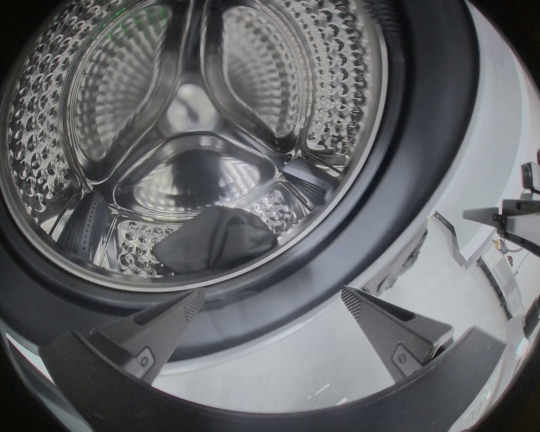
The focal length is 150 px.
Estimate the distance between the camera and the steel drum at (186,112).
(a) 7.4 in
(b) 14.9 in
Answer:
a
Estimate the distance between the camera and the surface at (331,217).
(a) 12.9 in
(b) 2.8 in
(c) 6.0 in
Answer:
c
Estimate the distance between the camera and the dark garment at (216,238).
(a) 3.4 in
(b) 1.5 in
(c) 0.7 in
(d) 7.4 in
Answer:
d
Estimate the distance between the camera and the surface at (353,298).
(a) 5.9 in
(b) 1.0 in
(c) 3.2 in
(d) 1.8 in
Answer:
c
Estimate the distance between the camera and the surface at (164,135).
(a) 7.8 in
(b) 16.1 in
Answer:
a
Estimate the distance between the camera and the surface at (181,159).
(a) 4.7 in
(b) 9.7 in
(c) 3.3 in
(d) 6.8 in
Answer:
b
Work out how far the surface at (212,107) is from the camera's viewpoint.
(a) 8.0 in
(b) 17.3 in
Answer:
a
